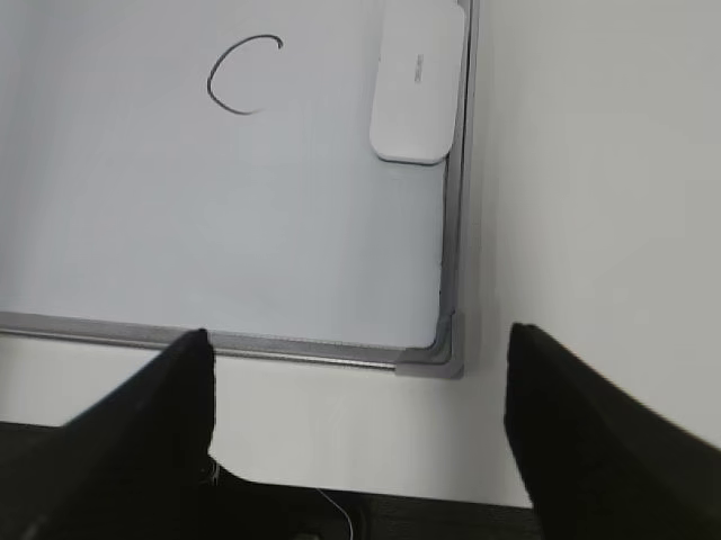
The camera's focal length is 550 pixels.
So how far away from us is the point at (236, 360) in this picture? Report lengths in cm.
Approximately 40.2 cm.

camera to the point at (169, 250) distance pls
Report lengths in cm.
That's 42.0 cm.

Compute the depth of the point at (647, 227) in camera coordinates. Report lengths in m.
0.408 m from the camera.

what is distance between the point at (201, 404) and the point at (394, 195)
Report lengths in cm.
Roughly 32.0 cm in a straight line.

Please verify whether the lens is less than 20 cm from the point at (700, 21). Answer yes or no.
no

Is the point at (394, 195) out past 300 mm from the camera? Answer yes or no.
yes

